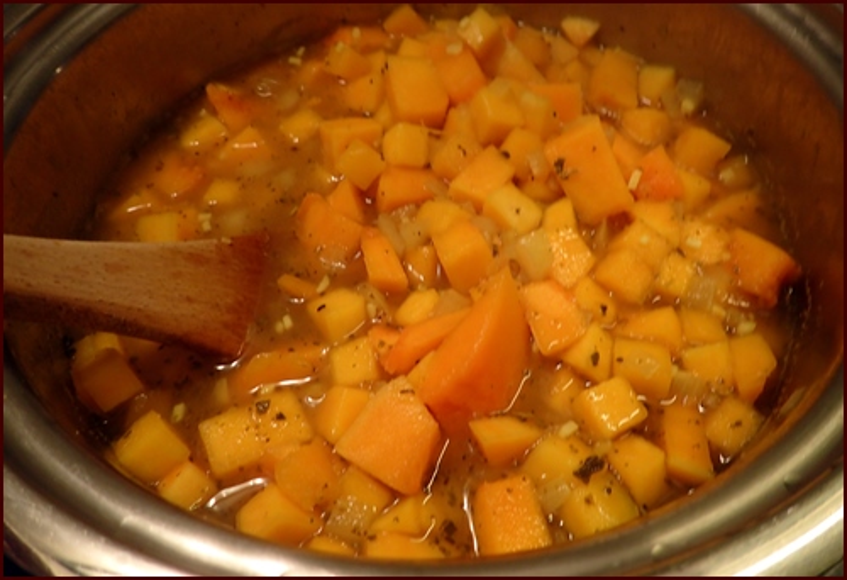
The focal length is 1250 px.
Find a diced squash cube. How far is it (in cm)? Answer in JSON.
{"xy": [393, 438], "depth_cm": 34.4}
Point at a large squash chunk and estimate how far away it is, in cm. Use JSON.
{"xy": [480, 356], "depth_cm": 34.8}
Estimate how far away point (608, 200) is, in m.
0.393
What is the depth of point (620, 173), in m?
0.397
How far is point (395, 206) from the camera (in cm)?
40.4
